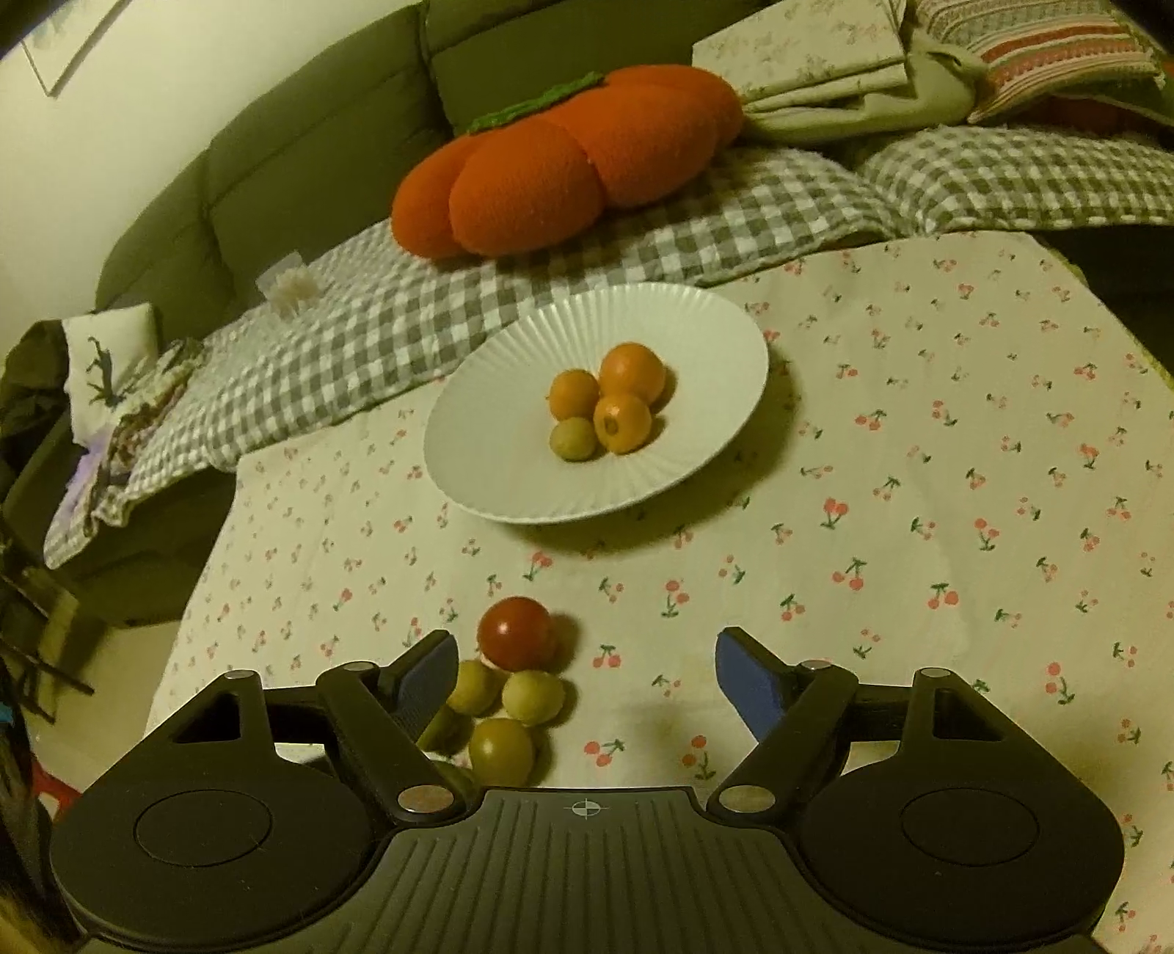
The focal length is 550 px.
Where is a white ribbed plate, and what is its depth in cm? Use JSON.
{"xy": [486, 452], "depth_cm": 33.4}
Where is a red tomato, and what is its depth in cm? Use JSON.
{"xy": [515, 637], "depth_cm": 24.0}
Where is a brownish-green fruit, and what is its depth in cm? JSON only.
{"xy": [499, 746], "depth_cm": 21.3}
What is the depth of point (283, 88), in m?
0.747
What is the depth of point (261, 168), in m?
0.814
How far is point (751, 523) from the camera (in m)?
0.261
